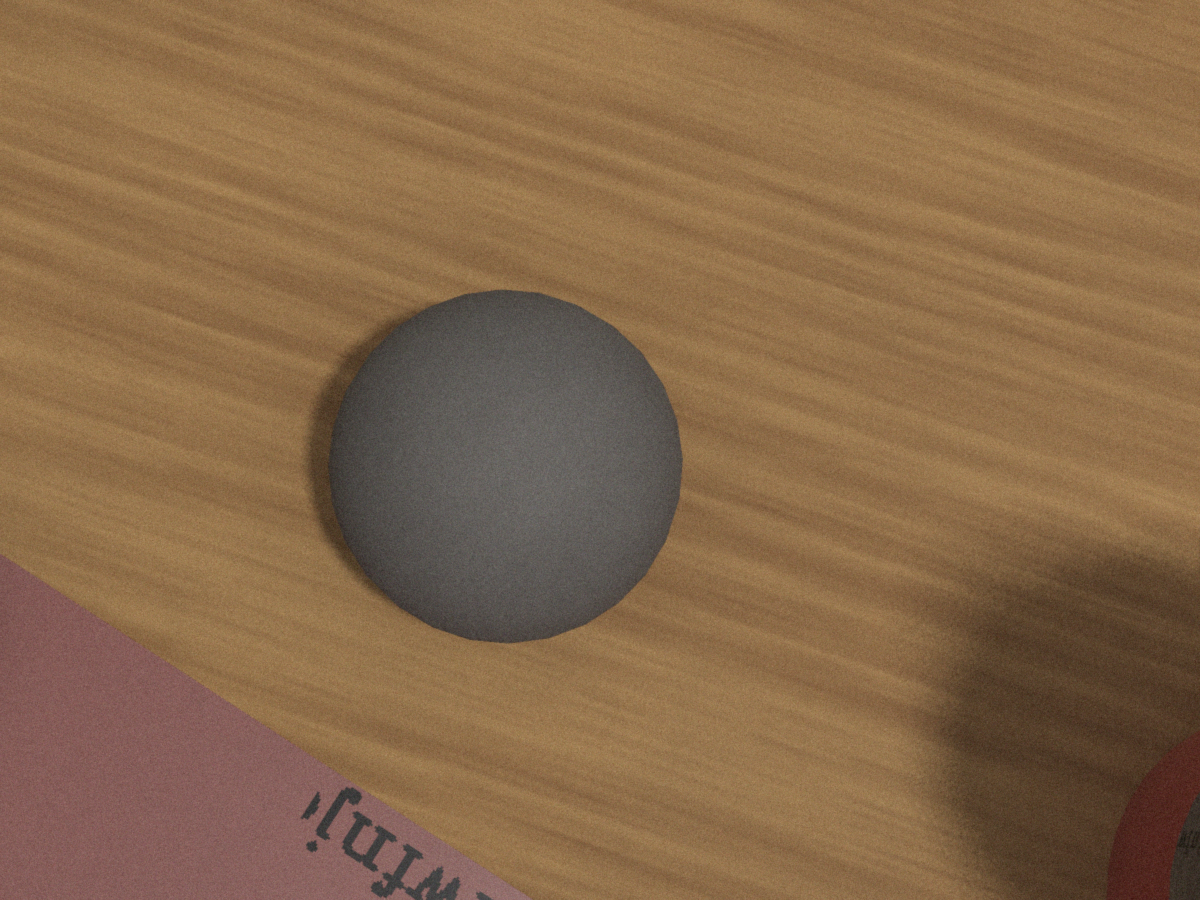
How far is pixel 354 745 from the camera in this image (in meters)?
0.366

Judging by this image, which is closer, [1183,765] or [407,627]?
[1183,765]

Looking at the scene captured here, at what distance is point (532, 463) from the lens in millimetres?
310

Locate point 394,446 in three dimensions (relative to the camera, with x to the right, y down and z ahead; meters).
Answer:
(-0.036, -0.001, 0.315)

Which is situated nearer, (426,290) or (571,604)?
(571,604)

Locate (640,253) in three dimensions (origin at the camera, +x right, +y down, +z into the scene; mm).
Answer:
(9, -42, 385)

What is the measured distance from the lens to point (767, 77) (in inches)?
15.45

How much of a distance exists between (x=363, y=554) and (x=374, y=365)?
34mm

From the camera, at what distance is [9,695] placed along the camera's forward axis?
0.367 m

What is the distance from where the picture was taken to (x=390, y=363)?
32.3cm

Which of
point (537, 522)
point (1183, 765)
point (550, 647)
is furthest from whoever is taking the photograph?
point (550, 647)

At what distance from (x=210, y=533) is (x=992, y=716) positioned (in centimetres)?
16.5

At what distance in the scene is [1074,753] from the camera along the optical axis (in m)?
0.366

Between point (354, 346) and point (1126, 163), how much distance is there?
17.0cm

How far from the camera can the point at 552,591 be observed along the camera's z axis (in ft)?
1.047

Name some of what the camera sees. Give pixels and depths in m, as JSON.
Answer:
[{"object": "ball", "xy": [505, 466], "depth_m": 0.309}]

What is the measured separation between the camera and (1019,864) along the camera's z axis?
1.186ft

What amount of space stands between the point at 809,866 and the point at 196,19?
0.223 metres
